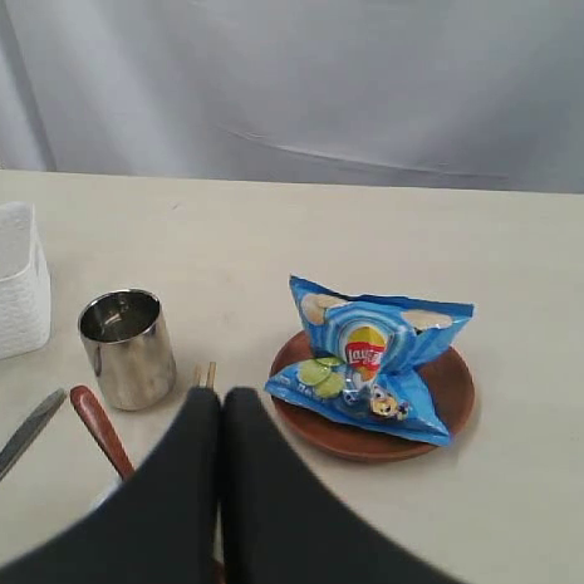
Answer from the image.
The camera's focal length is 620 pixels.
The cup at 122,325: how wide?
(A) 3 cm
(B) 13 cm
(C) 6 cm
(D) 27 cm
(C)
Estimate the physical length of the cup at 122,325 from the picture.
(A) 5 cm
(B) 19 cm
(C) 10 cm
(C)
What's the depth of the cup at 122,325 in this frame?
(A) 13 cm
(B) 52 cm
(C) 33 cm
(D) 21 cm
(B)
